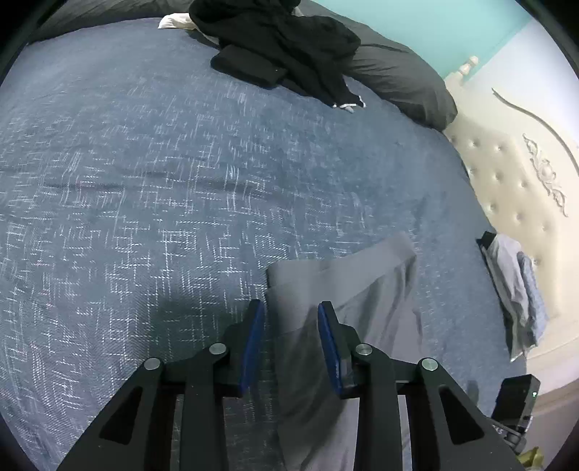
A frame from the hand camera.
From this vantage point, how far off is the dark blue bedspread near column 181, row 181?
Approximately 150mm.

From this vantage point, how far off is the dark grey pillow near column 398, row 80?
Approximately 554mm.

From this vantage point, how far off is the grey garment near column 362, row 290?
Approximately 177mm.

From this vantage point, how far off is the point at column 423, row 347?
Approximately 202mm.

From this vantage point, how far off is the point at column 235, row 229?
Approximately 157mm.

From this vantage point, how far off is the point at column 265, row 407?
Approximately 114mm.

